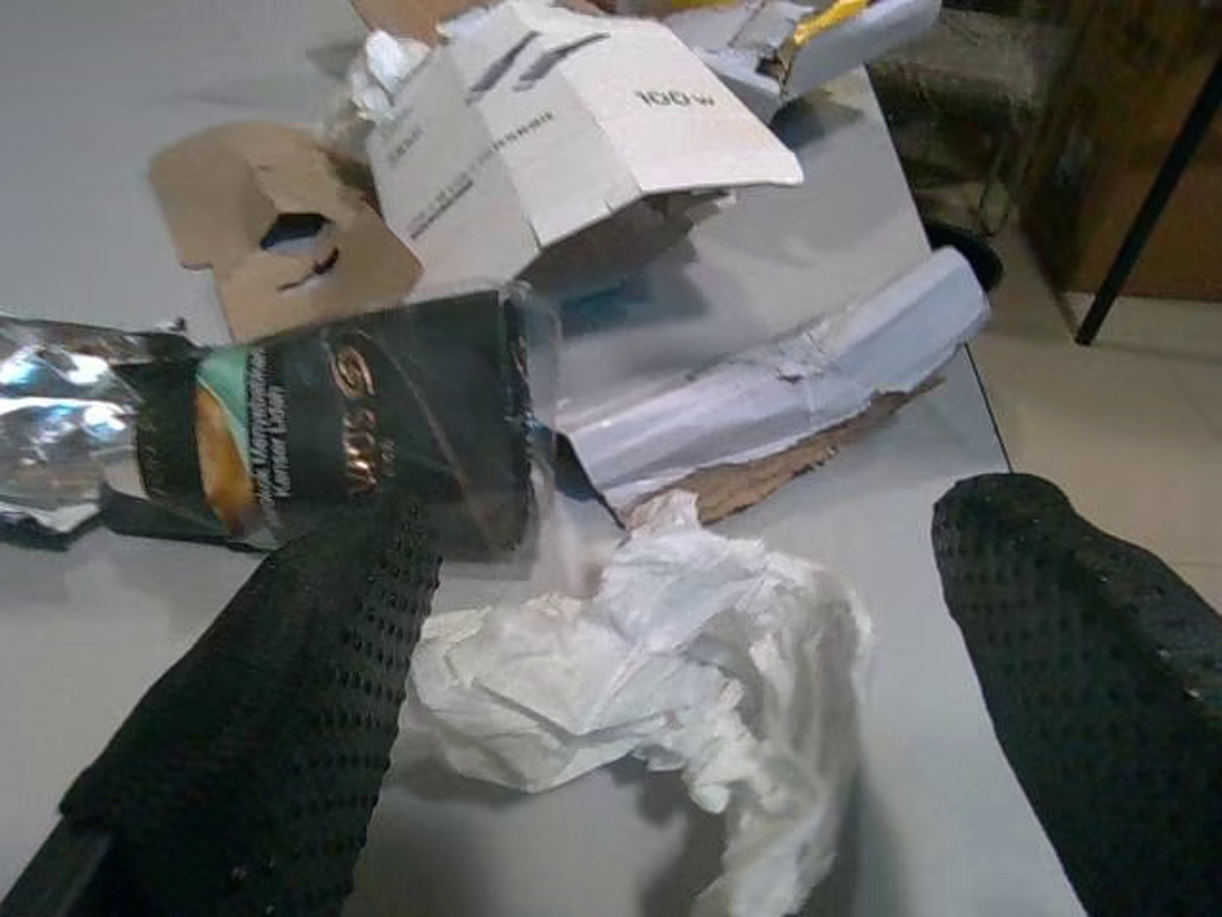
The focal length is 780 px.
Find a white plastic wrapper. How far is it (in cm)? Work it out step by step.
Pixel: (715, 658)
Edges: (514, 606), (849, 790)
Span in pixels = sqrt((849 - 514)^2 + (790 - 606)^2) = 382 px
Actual span ≈ 5.1 cm
Depth = focal length * actual span / span in pixels = 780 * 5.1 / 382 = 10.4 cm
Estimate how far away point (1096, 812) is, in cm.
6.7
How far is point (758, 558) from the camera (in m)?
0.112
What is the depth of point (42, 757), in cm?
12.3
